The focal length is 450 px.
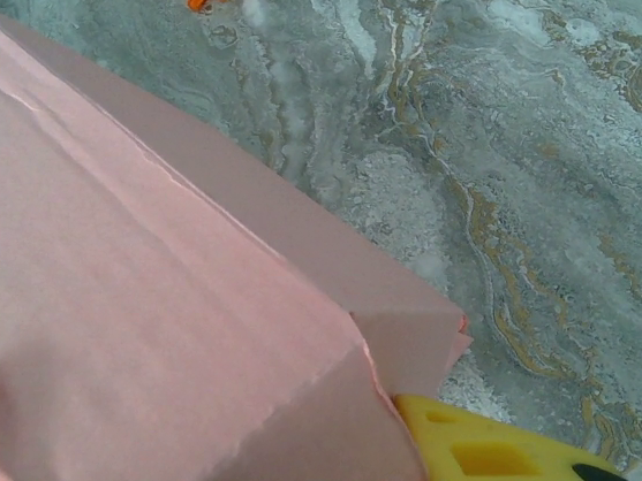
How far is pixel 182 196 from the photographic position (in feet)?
0.276

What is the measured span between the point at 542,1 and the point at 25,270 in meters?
0.253

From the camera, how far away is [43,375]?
69 millimetres

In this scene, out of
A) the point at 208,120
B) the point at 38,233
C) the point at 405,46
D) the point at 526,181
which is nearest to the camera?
the point at 38,233

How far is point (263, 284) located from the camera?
0.240ft

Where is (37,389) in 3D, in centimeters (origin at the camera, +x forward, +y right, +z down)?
(6.8, -4.3, 2.3)

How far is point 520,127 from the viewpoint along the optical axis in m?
0.208

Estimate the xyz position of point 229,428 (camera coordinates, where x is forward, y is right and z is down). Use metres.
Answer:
(0.060, -0.012, 0.026)

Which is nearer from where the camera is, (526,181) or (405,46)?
(526,181)

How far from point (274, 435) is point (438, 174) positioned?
0.174 metres

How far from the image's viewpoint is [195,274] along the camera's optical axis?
75 millimetres

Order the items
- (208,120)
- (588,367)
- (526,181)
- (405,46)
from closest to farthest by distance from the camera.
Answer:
(588,367)
(526,181)
(405,46)
(208,120)

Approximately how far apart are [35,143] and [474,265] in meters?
0.163

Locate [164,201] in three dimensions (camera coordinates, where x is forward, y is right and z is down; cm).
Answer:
(8.4, -2.9, -0.7)

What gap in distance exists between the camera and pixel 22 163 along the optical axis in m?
0.094

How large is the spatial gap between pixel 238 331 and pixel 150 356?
0.014 meters

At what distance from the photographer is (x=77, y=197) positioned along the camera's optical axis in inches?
3.46

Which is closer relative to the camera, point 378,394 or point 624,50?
point 378,394

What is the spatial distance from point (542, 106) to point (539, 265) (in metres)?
0.077

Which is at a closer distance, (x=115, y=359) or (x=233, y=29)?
(x=115, y=359)

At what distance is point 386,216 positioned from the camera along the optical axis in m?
0.213

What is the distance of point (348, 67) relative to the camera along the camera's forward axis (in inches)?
9.77

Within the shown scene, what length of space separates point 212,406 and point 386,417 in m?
0.026
